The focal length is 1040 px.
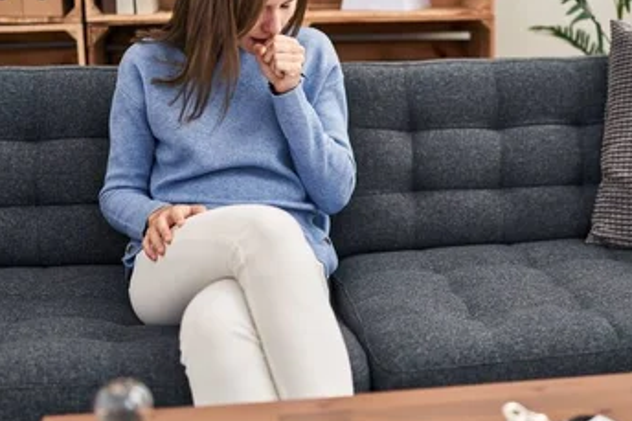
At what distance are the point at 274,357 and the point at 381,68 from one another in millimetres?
878

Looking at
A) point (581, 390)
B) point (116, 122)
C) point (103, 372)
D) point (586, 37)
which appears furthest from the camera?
point (586, 37)

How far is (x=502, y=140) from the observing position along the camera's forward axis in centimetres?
208

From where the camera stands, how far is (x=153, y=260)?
1632 millimetres

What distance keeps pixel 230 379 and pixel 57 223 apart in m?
0.74

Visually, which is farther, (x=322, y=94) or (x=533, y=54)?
(x=533, y=54)

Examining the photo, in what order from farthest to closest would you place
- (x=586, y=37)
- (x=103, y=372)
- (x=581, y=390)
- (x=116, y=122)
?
1. (x=586, y=37)
2. (x=116, y=122)
3. (x=103, y=372)
4. (x=581, y=390)

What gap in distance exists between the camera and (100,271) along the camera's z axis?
6.39 ft

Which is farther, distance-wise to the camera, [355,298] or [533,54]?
[533,54]

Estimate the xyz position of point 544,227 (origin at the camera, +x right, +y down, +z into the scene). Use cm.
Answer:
(46, 3, 207)

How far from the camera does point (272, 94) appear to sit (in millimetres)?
1715

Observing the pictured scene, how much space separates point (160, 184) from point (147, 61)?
8.4 inches

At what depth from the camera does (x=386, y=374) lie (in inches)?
60.6

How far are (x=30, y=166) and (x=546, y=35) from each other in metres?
1.97

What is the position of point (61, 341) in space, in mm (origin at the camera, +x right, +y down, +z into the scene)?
(-376, 193, 1575)

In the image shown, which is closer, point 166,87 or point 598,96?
point 166,87

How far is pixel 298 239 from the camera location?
1501 mm

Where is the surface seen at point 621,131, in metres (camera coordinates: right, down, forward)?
(0.60, -0.15, 2.00)

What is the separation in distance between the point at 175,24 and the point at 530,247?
799 millimetres

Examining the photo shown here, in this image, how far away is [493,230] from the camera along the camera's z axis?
2060mm

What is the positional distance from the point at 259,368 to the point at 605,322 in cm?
57

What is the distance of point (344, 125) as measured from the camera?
1.86 meters

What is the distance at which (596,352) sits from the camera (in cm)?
156
